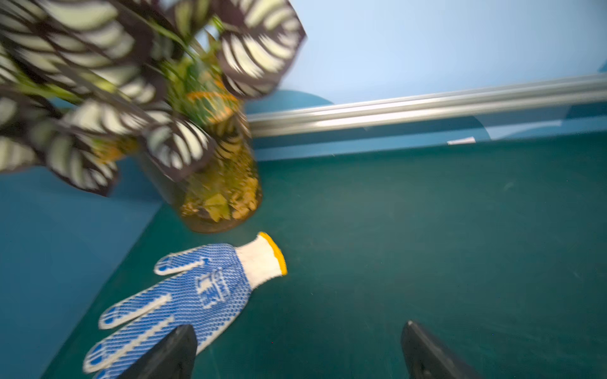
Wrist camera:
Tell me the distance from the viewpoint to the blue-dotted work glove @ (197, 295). 23.9 centimetres
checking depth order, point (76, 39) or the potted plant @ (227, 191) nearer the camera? point (76, 39)
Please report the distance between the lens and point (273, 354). 19.8 centimetres
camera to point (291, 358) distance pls 19.4 centimetres
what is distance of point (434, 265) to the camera 23.4 centimetres
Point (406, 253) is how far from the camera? 24.8 centimetres
